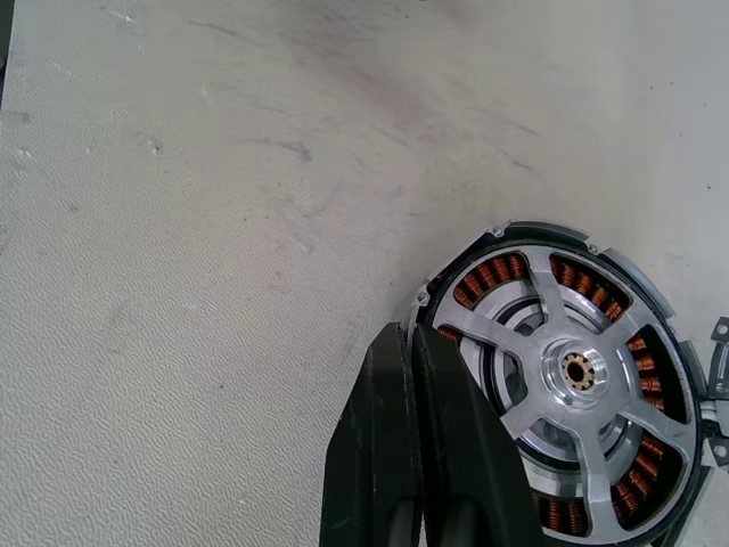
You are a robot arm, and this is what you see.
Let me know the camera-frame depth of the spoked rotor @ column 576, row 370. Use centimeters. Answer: Approx. 10.3 centimeters.
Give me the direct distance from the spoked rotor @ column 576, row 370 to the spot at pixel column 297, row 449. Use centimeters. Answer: Approx. 7.1 centimeters.
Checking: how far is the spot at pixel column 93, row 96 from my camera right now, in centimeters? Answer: Approx. 14.0 centimeters.
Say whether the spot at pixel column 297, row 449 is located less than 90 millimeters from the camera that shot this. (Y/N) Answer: N.
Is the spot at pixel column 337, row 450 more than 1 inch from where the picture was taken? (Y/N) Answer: Y.
